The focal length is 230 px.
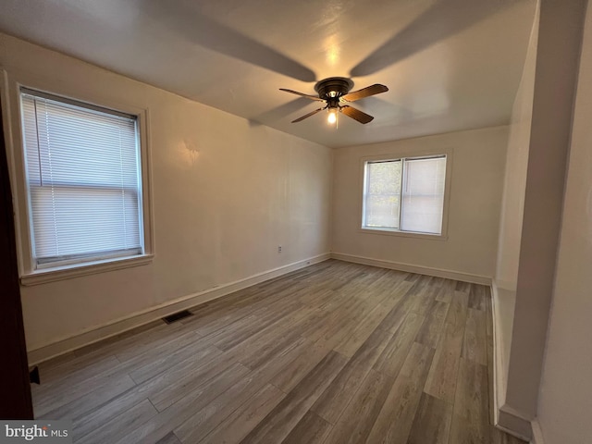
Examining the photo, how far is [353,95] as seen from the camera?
2.10m

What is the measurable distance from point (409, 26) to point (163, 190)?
262cm

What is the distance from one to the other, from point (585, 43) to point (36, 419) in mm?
3466

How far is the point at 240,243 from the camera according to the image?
3436 mm

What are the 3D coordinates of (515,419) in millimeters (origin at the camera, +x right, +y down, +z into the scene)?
(1271, 1143, 1334)

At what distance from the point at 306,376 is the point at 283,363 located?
0.23m

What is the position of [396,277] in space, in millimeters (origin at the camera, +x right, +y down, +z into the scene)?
(1772, 972, 4070)

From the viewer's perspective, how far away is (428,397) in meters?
1.58

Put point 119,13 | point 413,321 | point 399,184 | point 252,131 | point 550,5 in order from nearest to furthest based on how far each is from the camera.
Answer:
point 550,5 → point 119,13 → point 413,321 → point 252,131 → point 399,184

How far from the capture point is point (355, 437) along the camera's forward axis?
1.30 m

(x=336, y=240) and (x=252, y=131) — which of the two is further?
(x=336, y=240)

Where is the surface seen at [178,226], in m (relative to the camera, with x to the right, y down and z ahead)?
(-1.38, 0.05, 2.71)

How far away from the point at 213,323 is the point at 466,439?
7.26 ft

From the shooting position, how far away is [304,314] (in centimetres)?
268

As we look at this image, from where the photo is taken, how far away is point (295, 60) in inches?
75.7

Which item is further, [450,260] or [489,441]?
[450,260]

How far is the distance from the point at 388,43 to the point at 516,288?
1.83 metres

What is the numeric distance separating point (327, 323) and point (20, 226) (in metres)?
2.78

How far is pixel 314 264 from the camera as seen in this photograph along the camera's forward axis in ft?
16.0

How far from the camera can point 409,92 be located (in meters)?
2.47

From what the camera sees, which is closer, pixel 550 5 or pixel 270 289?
pixel 550 5

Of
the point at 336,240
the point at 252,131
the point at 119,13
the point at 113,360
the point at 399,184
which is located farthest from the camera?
the point at 336,240

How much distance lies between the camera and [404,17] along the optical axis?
146cm
